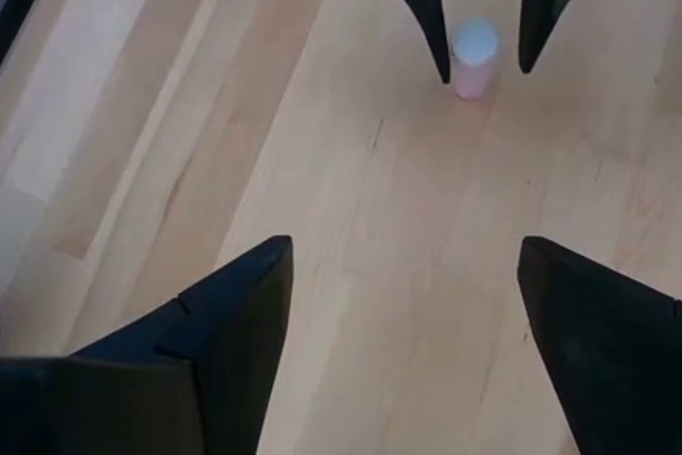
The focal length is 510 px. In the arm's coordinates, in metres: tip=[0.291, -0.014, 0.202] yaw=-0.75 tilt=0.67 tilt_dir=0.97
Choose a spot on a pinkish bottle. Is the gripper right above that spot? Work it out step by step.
Pinkish bottle: at (477, 41)
Where the gripper would land: (419, 314)
Error right in the picture ≈ 0.039 m
Error up in the picture ≈ 0.144 m
Picture right, in the arm's axes = (cos(yaw), sin(yaw)) = (cos(-0.75), sin(-0.75)) = (0.732, -0.682)
Picture up, in the arm's axes = (-sin(yaw), cos(yaw)) = (0.682, 0.732)
Move = error right × picture right + error up × picture up = 0.039 × (0.732, -0.682) + 0.144 × (0.682, 0.732) = (0.127, 0.079) m
Target = tip + move = (0.291, -0.014) + (0.127, 0.079) = (0.418, 0.065) m
Distance to move = √(0.127² + 0.079²) = 0.150 m
Lined up (within 0.02 m)? 0.150 ≥ 0.02, so no
